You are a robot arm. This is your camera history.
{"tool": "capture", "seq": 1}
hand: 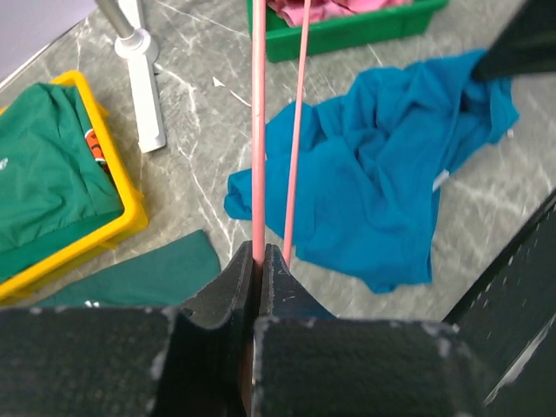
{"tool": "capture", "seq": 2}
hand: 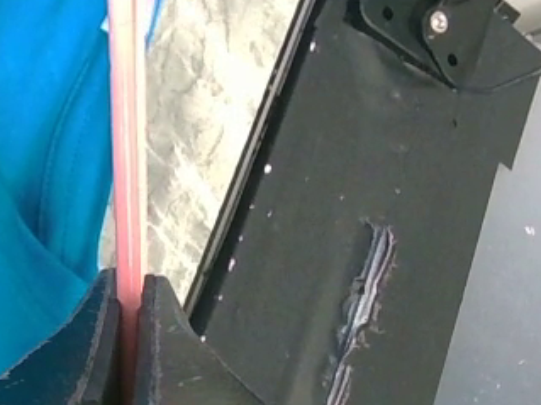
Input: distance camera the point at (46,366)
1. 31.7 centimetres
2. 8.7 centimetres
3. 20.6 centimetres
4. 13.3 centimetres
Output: 2
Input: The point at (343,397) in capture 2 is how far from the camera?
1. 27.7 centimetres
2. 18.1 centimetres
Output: 1
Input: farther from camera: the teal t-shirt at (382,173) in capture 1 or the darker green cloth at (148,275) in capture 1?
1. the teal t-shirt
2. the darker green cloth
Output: 2
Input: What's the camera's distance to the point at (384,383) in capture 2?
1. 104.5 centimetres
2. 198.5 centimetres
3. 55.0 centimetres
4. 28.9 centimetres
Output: 4
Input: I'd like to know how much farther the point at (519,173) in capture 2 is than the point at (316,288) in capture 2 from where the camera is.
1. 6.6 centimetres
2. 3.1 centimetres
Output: 1
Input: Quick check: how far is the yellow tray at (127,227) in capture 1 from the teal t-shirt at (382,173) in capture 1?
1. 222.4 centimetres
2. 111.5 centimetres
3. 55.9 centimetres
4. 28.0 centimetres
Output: 4
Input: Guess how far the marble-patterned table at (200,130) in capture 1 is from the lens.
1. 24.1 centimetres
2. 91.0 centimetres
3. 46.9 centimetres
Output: 3
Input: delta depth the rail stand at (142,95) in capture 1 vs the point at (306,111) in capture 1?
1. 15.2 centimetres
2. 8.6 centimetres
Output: 2
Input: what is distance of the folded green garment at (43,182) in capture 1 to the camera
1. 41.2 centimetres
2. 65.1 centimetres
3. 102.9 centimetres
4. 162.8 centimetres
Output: 1
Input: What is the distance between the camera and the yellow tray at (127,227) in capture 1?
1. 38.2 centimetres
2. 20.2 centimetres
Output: 1
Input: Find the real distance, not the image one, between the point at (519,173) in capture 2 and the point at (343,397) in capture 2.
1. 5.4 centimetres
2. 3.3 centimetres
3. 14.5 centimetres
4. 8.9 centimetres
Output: 3
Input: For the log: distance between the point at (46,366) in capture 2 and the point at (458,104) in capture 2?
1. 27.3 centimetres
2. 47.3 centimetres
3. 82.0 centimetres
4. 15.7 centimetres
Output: 1
